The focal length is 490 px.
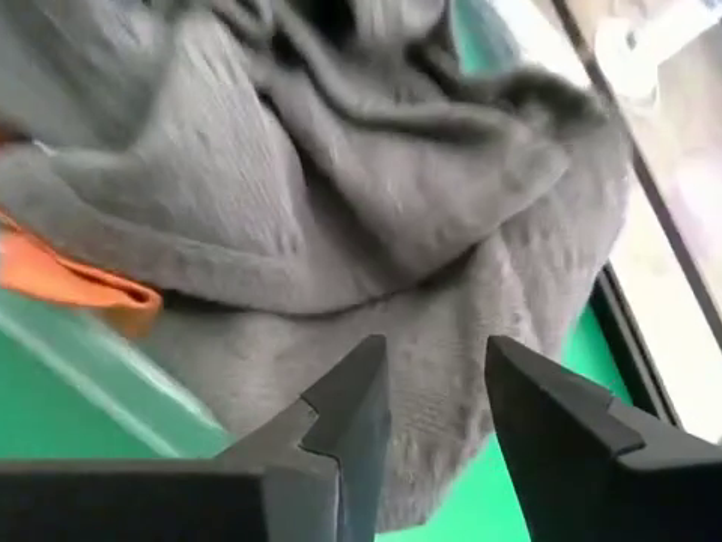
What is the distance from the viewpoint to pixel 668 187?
5.463ft

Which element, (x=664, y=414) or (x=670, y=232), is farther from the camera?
(x=670, y=232)

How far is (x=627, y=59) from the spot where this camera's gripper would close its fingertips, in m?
2.023

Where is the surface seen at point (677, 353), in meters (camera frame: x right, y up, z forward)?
(1.018, -0.264, 1.485)

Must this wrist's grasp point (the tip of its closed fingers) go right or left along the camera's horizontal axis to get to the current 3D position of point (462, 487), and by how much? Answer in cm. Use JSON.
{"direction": "right", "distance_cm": 4.1}

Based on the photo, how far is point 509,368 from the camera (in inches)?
3.66

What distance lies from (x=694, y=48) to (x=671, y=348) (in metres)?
1.329

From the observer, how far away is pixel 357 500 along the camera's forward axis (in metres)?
0.071

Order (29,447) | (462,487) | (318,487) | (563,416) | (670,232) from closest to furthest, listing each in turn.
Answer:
1. (318,487)
2. (563,416)
3. (29,447)
4. (462,487)
5. (670,232)

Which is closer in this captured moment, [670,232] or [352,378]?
[352,378]

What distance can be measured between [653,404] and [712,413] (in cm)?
151.8

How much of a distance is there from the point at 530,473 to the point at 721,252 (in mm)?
2058

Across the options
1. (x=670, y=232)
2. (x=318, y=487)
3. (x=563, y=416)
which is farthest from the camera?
(x=670, y=232)

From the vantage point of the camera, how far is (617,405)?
0.069 meters

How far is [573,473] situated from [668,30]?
6.450 ft

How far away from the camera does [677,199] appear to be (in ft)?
5.478

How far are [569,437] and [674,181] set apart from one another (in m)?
1.994

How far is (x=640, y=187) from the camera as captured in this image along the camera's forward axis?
161.3 cm

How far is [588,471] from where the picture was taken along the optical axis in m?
0.064

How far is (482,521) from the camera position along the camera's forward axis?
0.923ft

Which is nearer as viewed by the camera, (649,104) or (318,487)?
(318,487)

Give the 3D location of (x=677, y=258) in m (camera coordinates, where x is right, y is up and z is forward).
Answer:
(1.090, 0.044, 1.592)

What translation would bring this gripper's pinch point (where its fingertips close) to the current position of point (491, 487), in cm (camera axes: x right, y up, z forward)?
(6.0, -11.2, 18.1)

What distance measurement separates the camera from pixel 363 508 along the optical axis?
76 millimetres

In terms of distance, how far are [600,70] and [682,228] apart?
0.633 meters

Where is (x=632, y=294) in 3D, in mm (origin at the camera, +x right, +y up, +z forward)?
(858, -74, 1475)

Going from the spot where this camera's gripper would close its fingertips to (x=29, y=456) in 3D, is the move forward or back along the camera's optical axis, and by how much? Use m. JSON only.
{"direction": "forward", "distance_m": 0.112}
